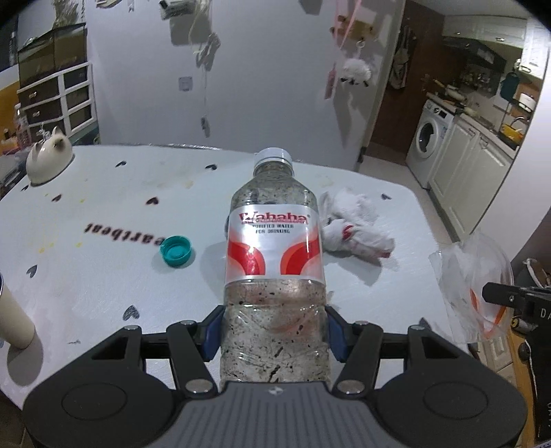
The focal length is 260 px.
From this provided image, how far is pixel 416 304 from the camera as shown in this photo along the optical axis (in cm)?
36.2

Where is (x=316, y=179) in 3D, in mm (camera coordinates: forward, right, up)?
(576, 94, 167)

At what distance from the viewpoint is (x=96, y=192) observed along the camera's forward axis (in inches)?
18.50

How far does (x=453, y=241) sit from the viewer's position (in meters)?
1.658

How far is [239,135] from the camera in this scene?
34.30 inches

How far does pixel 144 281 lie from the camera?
1.117 feet

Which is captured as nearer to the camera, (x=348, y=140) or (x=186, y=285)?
(x=186, y=285)

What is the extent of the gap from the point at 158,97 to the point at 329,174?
71.8 cm

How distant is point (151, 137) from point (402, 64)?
102.40 inches

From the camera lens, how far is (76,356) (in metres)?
0.242

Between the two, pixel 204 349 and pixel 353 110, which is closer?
pixel 204 349

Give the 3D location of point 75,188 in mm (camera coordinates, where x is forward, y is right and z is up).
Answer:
(474, -489, 154)

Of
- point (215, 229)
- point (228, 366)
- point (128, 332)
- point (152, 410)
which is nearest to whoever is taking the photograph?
point (152, 410)

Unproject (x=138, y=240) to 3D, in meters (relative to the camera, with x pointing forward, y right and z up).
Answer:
(0.391, -0.232, 0.019)

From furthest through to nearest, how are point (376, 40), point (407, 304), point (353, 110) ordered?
point (353, 110)
point (376, 40)
point (407, 304)

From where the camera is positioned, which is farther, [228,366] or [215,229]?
[215,229]

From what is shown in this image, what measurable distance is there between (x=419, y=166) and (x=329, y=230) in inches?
95.55

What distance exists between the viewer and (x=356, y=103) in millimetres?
724

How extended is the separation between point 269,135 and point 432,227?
157.8cm

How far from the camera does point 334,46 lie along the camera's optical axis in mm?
589

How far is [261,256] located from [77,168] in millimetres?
724

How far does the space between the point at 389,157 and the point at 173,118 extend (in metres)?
2.462

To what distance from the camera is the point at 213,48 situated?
2.078 feet
